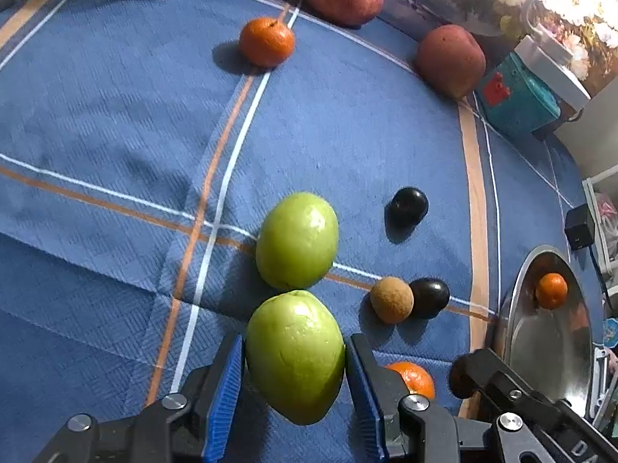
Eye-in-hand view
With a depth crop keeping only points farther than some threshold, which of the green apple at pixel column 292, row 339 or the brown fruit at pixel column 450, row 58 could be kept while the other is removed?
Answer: the brown fruit
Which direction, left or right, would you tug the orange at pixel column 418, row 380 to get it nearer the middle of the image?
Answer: left
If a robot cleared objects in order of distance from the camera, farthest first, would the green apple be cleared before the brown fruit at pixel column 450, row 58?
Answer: no
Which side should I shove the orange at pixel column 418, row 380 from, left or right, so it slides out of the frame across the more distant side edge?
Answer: right
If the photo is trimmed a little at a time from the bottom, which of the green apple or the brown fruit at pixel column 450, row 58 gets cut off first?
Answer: the green apple
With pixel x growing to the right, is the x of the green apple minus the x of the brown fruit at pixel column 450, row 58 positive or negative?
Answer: negative
